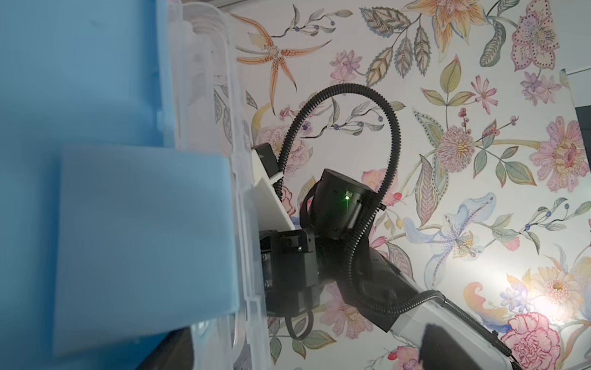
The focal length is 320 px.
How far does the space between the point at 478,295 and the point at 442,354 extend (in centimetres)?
85.0

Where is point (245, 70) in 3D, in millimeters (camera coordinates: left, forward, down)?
(110, 720, -242)

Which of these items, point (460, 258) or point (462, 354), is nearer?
point (462, 354)

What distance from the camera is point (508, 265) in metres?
0.793

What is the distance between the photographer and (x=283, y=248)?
293 millimetres

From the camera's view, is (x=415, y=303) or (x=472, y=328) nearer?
(x=415, y=303)

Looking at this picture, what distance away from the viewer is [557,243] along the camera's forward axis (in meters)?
0.797

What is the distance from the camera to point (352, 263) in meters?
0.362

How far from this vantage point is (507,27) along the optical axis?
29.39 inches

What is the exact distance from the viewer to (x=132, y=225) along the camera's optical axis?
0.090m

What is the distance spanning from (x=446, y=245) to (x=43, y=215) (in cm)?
82.7

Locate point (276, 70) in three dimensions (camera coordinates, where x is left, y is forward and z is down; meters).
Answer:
(0.042, 0.724, -0.244)

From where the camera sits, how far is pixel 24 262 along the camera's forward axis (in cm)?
8.1

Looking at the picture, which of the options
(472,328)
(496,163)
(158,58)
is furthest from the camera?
(496,163)

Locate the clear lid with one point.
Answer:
[211, 80]

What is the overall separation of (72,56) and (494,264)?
0.916 m

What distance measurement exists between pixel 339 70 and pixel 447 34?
27.6 cm

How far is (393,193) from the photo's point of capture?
2.499 feet
